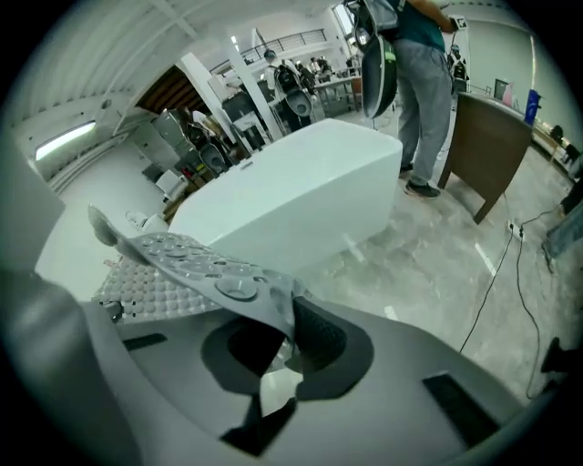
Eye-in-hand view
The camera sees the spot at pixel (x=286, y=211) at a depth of 50.4 cm.
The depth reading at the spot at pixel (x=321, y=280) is 80.1 cm.
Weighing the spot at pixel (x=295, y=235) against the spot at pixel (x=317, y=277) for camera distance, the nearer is the spot at pixel (x=295, y=235).
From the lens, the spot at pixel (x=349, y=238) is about 78.8 cm away.
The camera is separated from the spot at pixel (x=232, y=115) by 223.5 cm.
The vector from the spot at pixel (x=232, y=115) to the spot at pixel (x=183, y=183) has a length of 181.2 cm.
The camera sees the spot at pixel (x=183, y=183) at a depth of 248.8 cm.
